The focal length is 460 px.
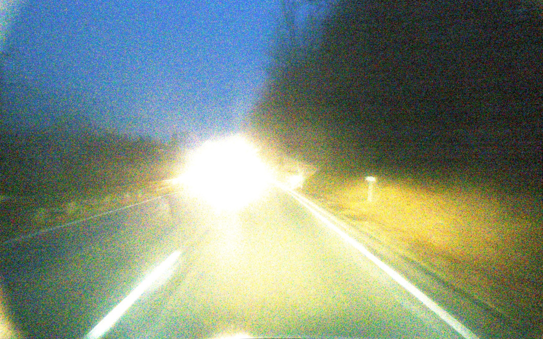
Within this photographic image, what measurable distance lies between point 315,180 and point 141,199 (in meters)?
18.4

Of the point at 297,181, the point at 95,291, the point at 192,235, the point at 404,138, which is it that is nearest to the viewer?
the point at 95,291

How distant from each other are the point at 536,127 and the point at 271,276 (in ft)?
32.7

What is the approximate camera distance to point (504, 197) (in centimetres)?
903

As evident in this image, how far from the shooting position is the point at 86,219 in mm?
13277

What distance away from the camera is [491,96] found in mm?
13509

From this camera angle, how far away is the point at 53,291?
560 centimetres

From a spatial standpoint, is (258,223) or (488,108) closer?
(258,223)

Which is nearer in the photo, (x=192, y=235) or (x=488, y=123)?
(x=192, y=235)

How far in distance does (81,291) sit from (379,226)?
7350 mm

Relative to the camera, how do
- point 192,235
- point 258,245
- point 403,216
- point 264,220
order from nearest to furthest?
point 258,245 < point 192,235 < point 403,216 < point 264,220

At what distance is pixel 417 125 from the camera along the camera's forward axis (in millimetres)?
24159

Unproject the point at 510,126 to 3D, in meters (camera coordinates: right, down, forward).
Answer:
(7.55, -1.25, 14.73)

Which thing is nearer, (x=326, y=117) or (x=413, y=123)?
(x=413, y=123)

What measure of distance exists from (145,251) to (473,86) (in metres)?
13.2

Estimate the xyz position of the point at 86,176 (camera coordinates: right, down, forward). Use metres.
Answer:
(-23.07, 1.15, 55.67)

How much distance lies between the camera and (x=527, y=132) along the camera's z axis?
12.2 metres

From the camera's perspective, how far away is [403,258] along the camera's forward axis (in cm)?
773

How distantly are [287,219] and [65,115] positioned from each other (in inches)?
1638

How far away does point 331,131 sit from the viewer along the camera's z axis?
4682 cm

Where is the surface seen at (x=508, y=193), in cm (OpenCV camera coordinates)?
(459, 50, 902)

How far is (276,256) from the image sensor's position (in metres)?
7.94

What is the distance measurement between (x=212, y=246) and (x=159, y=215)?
6.14 m
